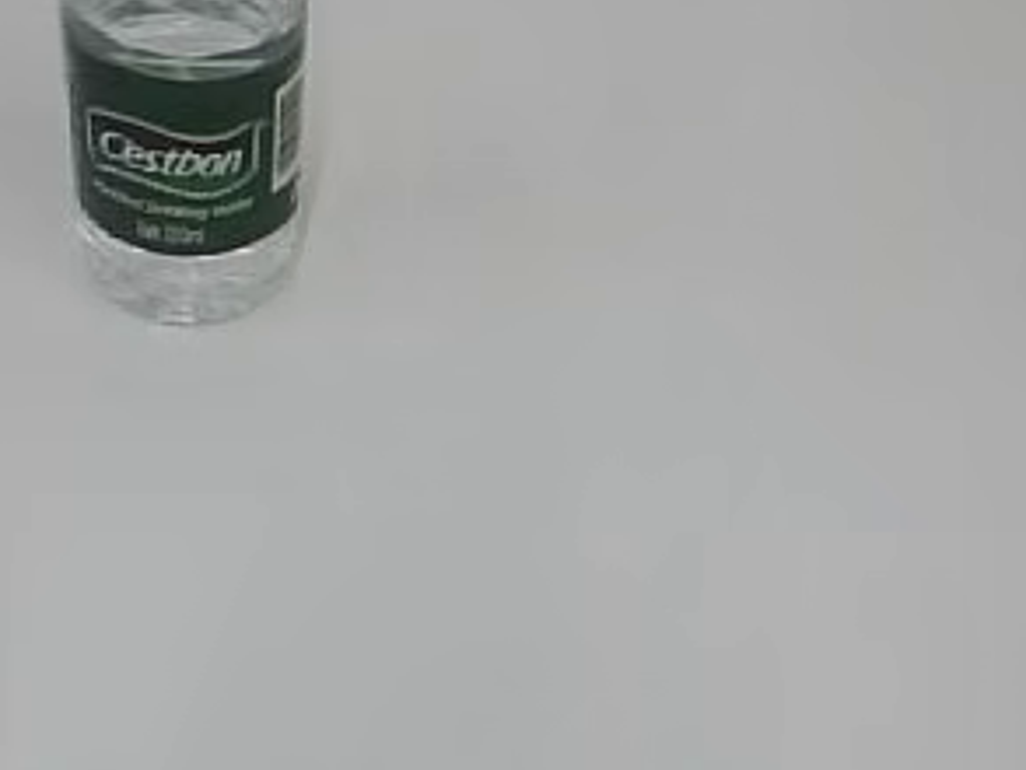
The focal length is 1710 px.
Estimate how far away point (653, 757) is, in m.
0.405
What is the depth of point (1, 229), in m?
0.488
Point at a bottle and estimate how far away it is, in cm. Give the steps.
Pixel: (183, 117)
Opposite edges: (68, 92), (306, 92)
Apparent span = 306 - 68 = 238 px
Actual span ≈ 5.8 cm
Distance = focal length · actual span / apparent span = 1710 · 5.8 / 238 = 41.7 cm
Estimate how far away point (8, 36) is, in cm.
54.0
